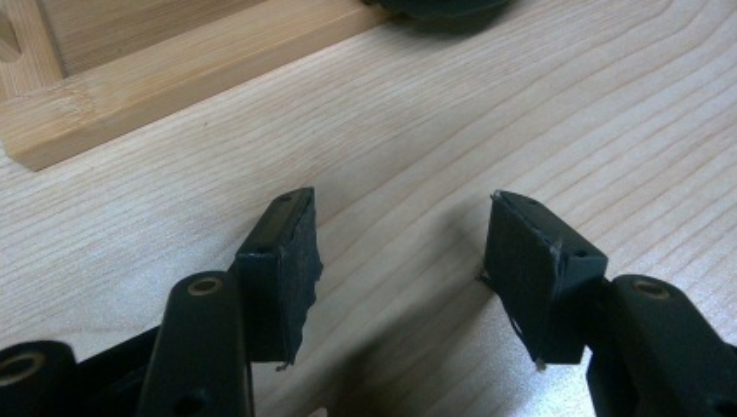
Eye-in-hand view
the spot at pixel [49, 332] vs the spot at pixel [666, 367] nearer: the spot at pixel [666, 367]
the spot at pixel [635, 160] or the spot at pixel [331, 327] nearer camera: the spot at pixel [331, 327]
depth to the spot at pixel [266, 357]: 7.3 cm
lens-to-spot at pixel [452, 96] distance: 13.0 cm
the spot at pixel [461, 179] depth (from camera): 11.8 cm
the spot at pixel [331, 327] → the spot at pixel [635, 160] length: 11.0 cm
